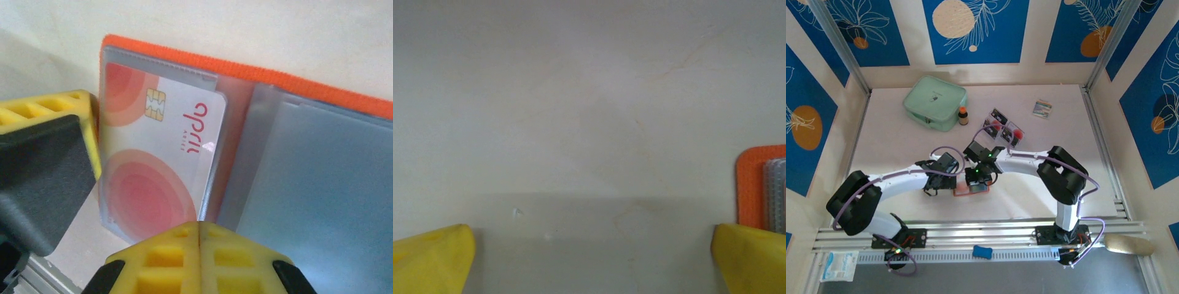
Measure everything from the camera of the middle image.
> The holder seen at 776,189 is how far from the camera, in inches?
around 3.4 inches
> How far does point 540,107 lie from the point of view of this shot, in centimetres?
around 9.4 centimetres
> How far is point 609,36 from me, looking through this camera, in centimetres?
around 8.9 centimetres
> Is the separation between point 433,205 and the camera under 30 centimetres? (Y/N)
Y
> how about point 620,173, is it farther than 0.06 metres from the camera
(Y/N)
Y
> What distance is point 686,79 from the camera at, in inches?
around 3.5 inches
